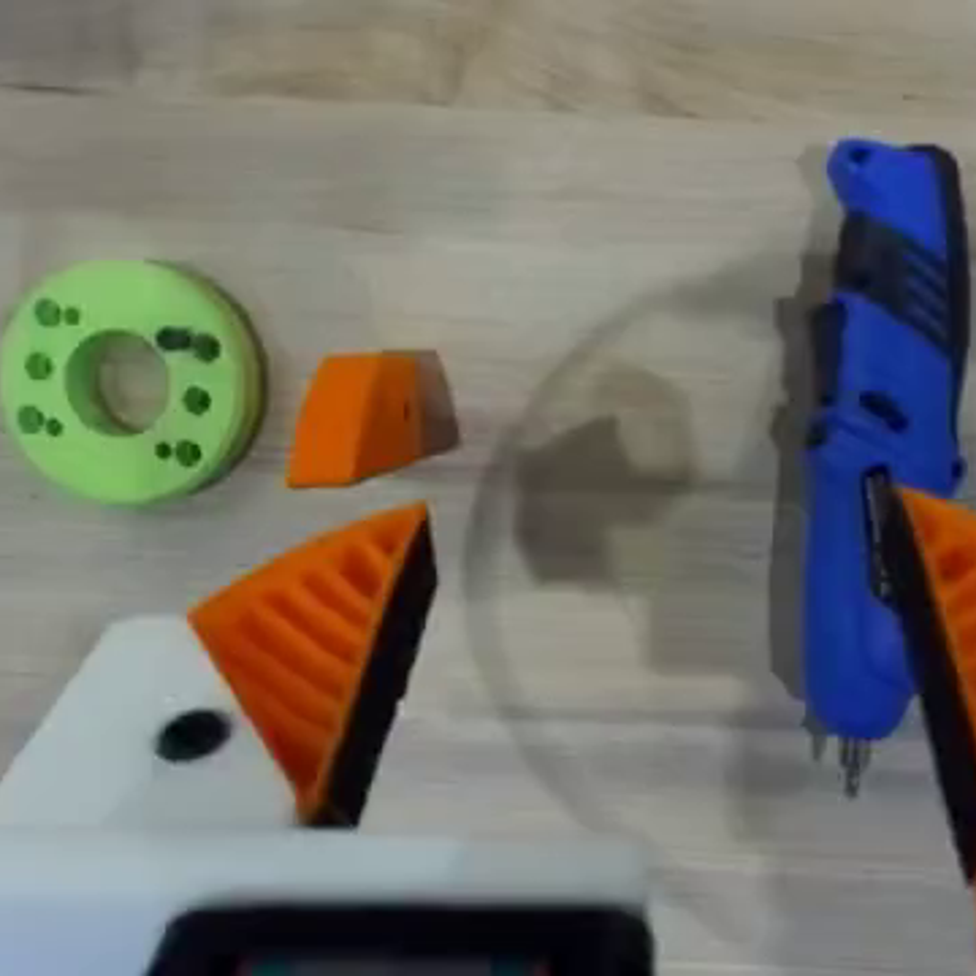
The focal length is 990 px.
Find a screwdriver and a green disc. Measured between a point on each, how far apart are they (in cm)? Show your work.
Screwdriver: at (887, 326), depth ≈ 33.1 cm
Green disc: at (112, 299), depth ≈ 35.1 cm
Gap across the image ≈ 27.0 cm
Depth gap = 35.1 − 33.1 = 2.0 cm
Distance = √(gap across the image² + depth gap²) = √(27.0² + 2.0²) = 27.1 cm
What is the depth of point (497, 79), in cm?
36.0
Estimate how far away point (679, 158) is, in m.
0.362
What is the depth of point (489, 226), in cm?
36.6
